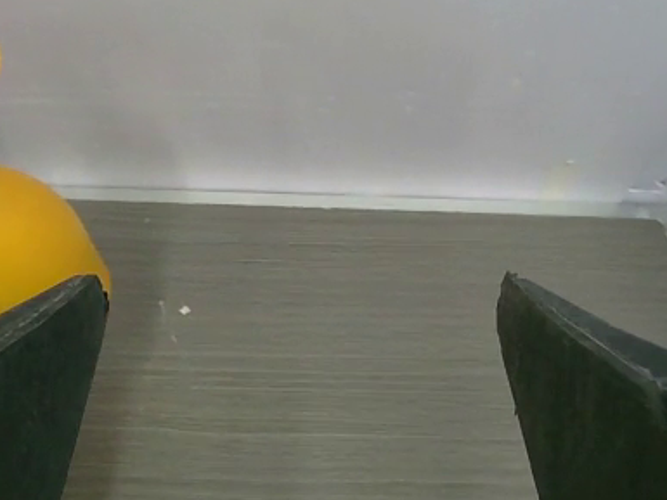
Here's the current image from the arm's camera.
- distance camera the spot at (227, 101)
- Around 52.5 centimeters.
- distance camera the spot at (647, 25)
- Around 46.6 centimeters.
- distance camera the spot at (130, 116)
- Around 53.8 centimeters.
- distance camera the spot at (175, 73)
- Around 50.3 centimeters.
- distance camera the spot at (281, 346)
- Around 50.1 centimeters.
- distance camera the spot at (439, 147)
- Around 56.3 centimeters.
